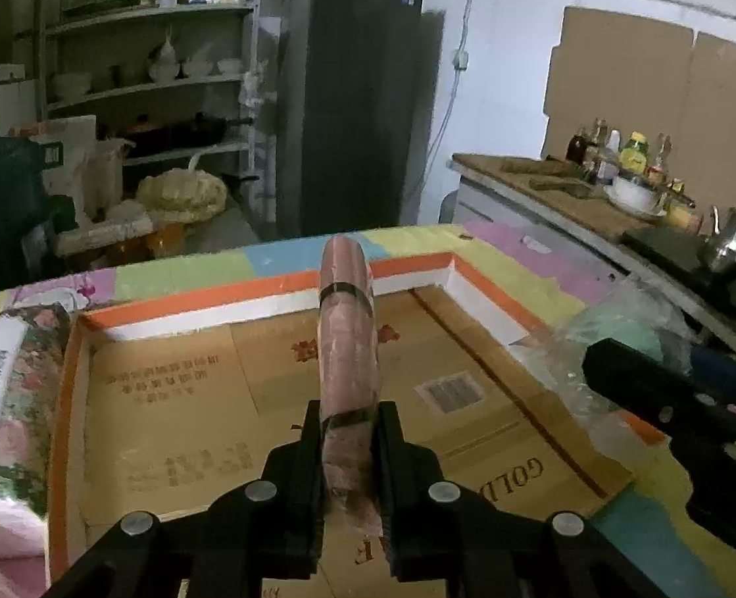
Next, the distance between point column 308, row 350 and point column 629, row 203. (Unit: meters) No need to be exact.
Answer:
around 0.99 m
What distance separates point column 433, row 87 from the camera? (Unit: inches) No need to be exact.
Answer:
around 76 in
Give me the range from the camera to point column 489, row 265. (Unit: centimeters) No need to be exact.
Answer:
around 40 cm
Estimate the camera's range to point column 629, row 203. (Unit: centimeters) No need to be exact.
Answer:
around 87 cm
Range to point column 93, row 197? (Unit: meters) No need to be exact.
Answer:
around 1.07 m
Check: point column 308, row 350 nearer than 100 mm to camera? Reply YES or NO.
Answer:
NO
